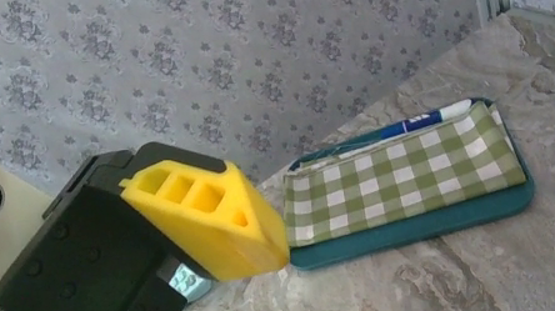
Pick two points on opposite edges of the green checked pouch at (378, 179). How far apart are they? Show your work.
Physical span ≈ 30.2 cm
Opposite edges: (286, 208), (509, 139)
Span in pixels = √((509 − 286)² + (208 − 139)²) = 233 px
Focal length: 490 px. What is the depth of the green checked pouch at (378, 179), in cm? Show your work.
Distance = focal length × physical span ÷ span in pixels = 490 × 30.2 ÷ 233 = 63.5 cm
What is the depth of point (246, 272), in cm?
18.0
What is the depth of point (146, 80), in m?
0.683
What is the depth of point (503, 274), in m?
0.502
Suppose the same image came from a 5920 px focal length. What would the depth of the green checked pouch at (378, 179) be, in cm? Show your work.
Distance = focal length × physical span ÷ span in pixels = 5920 × 30.2 ÷ 233 = 767.3 cm
